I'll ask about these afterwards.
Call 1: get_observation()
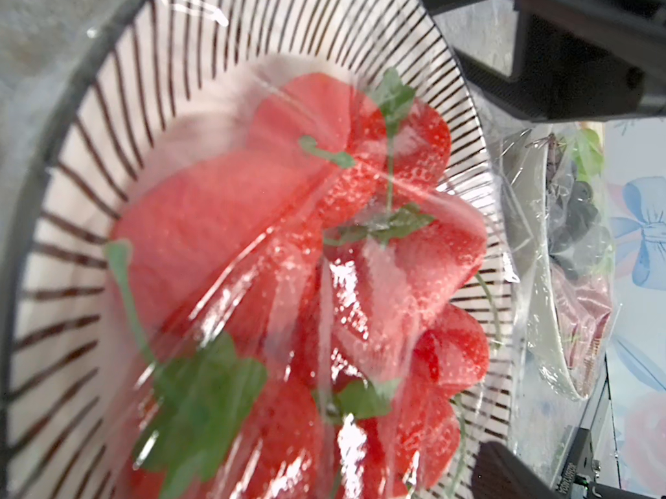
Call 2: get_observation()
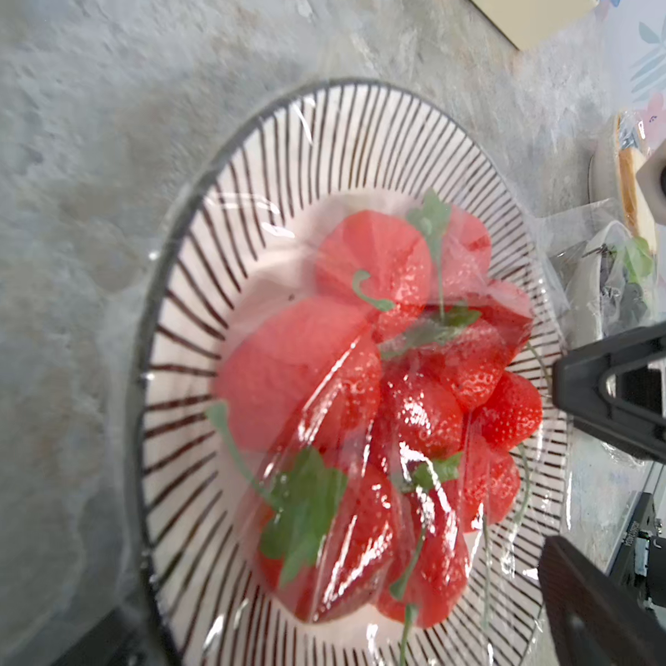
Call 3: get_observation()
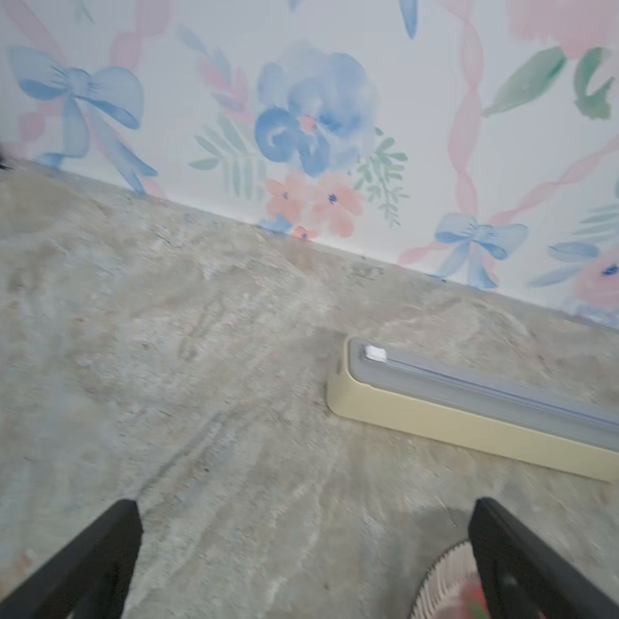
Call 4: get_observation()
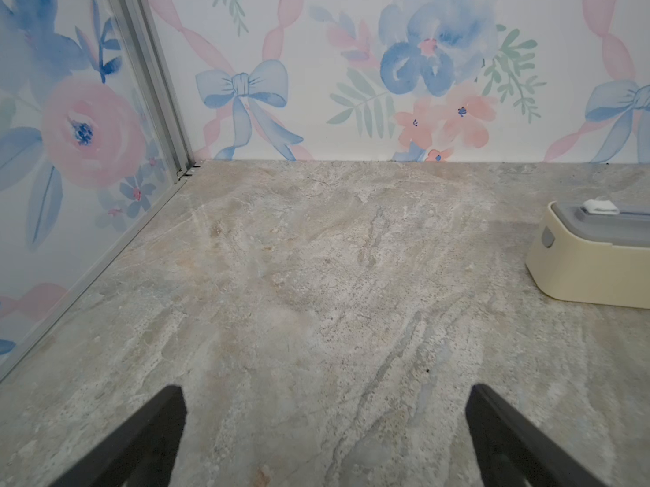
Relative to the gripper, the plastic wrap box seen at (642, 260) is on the right.
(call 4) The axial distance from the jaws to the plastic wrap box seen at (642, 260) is 111 millimetres.
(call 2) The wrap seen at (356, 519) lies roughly 12 millimetres from the fingertips.
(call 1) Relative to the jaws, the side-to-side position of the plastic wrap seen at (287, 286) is 2 millimetres to the left.
